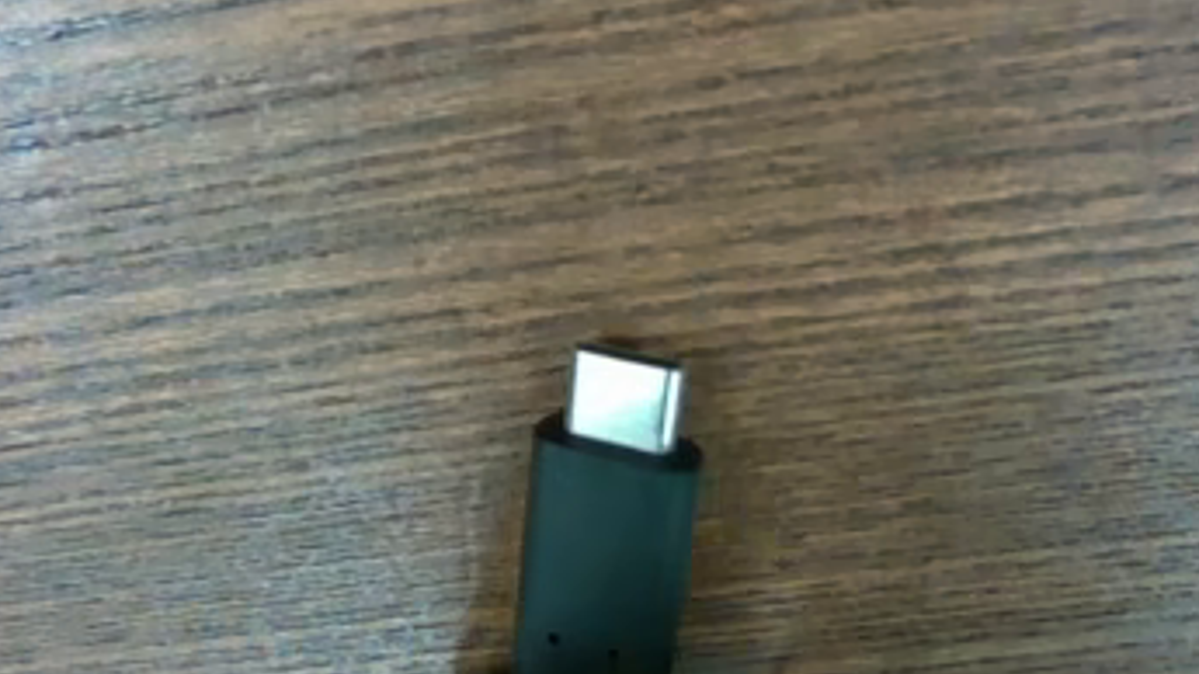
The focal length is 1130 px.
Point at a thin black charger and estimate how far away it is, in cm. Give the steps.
Location: (616, 463)
Endpoints: (516, 648), (672, 663)
Size in the image = sqrt((672 - 516)**2 + (663 - 648)**2) = 157 px
True size ~ 1.2 cm
Depth = focal length * true size / size in the image = 1130 * 1.2 / 157 = 8.6 cm
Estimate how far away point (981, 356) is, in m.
0.081
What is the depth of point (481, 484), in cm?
8.7
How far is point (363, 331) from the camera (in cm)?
8.3
